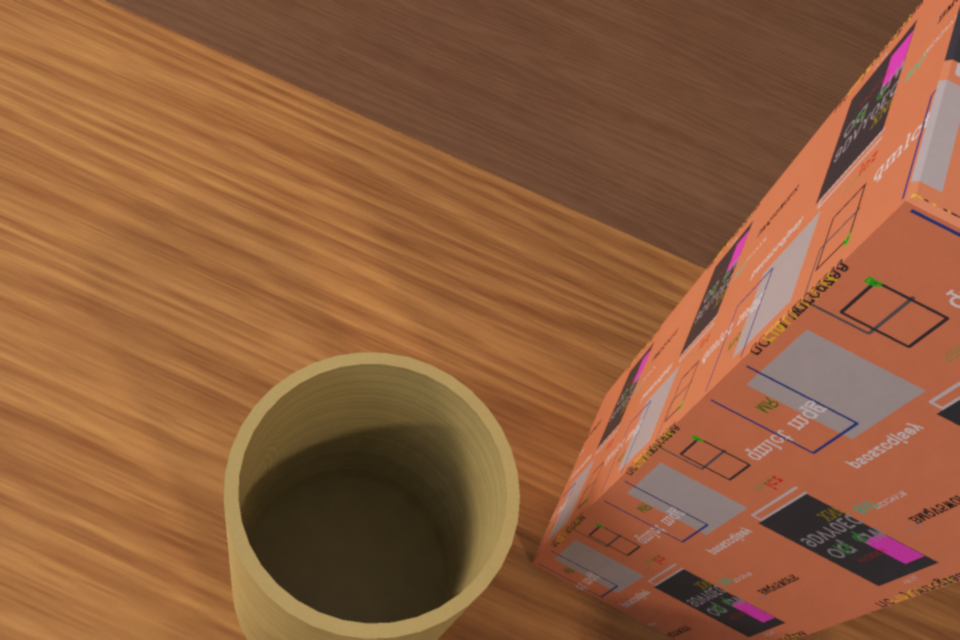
[request] what depth is the spot at (696, 235) at
1. 128.5 cm
2. 204.7 cm
[reply] 1
[request] is the spot at (702, 632) closer than 37 cm to the camera
1. No
2. Yes
[reply] 2
[request] Find the depth of the spot at (262, 503).
1. 17.7 cm
2. 27.2 cm
3. 42.0 cm
4. 11.5 cm
[reply] 2
[request] Checking: how far is the spot at (678, 403) from my camera right now?
1. 36.0 cm
2. 11.8 cm
3. 20.6 cm
4. 62.9 cm
[reply] 3
[request] Between the spot at (564, 551) and the spot at (696, 235), what's the distance?
1. 163.2 cm
2. 105.4 cm
3. 68.1 cm
[reply] 2
[request] Give the range difference of the spot at (617, 509) relative to the spot at (790, 476).
1. 7.9 cm
2. 4.8 cm
[reply] 2
